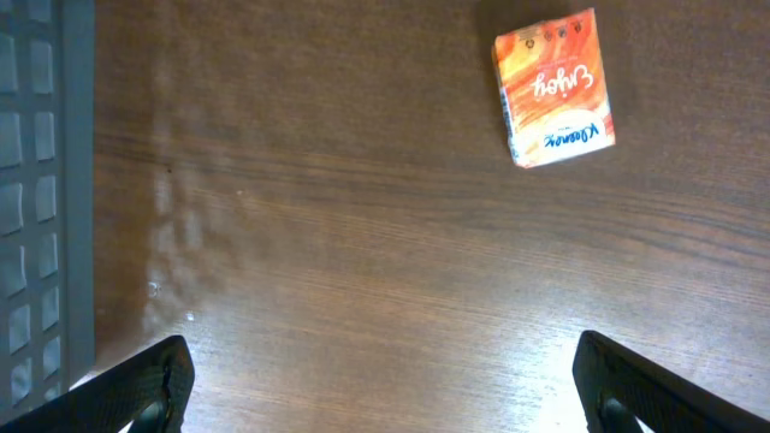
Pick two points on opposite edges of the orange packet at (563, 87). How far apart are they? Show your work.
Real size: about 5.4 cm
Endpoints: (502, 98), (604, 80)
Size in the image = sqrt((604 - 502)^2 + (98 - 80)^2) = 104 px
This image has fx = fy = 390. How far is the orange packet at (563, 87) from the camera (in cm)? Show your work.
Depth = focal length * real size / size in the image = 390 * 5.4 / 104 = 20.2 cm
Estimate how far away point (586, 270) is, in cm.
26.8
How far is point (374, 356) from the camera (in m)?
0.30
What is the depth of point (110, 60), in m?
0.26
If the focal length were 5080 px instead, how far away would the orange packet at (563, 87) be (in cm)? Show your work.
Depth = focal length * real size / size in the image = 5080 * 5.4 / 104 = 263.8 cm
